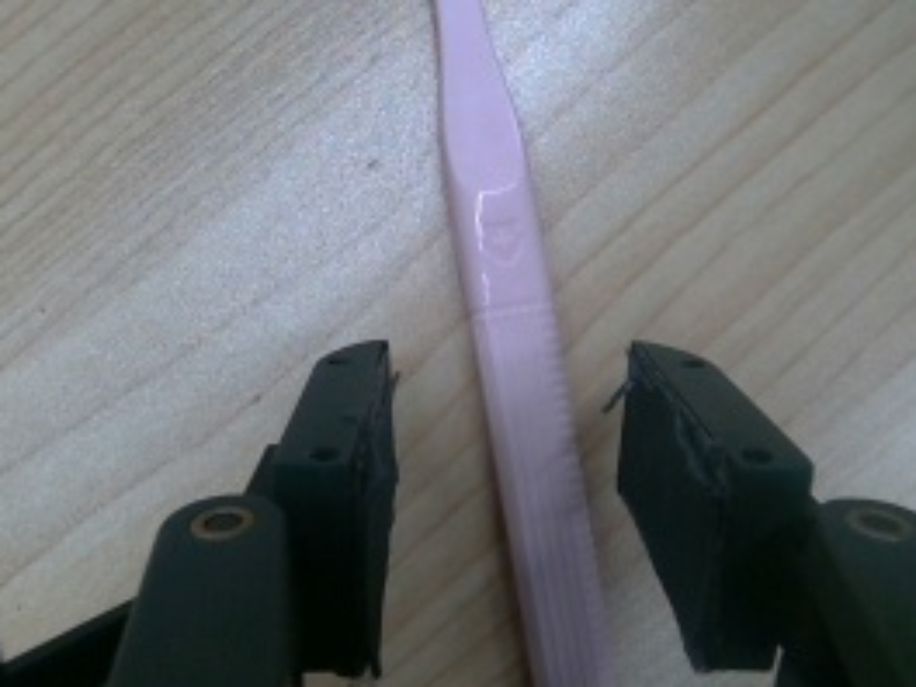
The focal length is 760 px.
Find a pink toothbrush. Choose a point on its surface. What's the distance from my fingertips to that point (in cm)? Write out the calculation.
Where the fingertips would meet: pixel (529, 430), depth: about 11.2 cm
Pink toothbrush: pixel (494, 216), depth: about 11.0 cm
Ahead = object depth - fingertip depth = 11.0 - 11.2 = -0.2 cm
Right of the fingertips: about -0.5 cm
Down from the fingertips: about -3.1 cm
Straight-line distance = sqrt(ahead^2 + right^2 + down^2) = sqrt((-0.2)^2 + (-0.5)^2 + (-3.1)^2) = 3.1 cm
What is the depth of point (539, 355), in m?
0.11
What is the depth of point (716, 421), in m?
0.08
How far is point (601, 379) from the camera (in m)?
0.12
